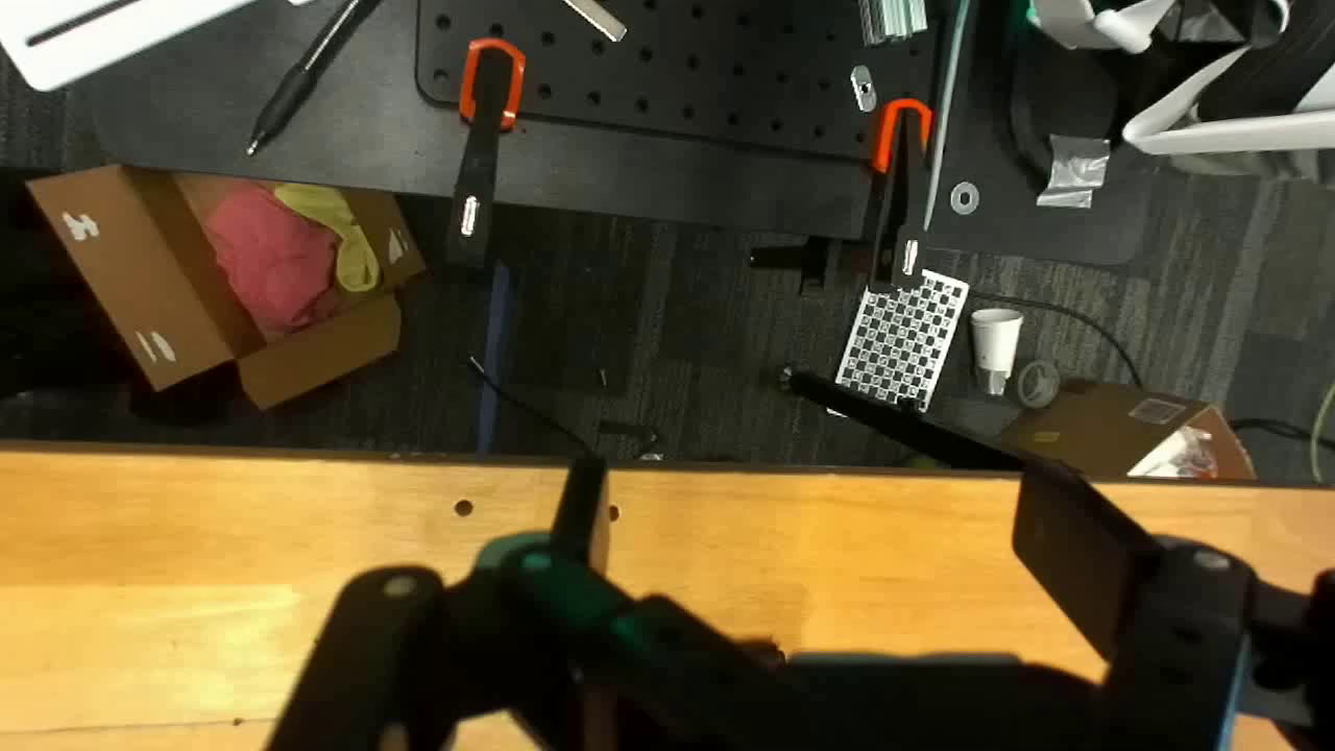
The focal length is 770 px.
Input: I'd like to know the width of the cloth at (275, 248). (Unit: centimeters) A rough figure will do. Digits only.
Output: 19
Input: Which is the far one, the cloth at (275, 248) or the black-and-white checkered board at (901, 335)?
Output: black-and-white checkered board
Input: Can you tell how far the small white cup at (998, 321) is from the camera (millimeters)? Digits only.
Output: 1514
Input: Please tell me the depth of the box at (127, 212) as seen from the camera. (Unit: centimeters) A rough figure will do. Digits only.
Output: 97
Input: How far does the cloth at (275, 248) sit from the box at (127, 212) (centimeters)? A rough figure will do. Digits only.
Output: 21
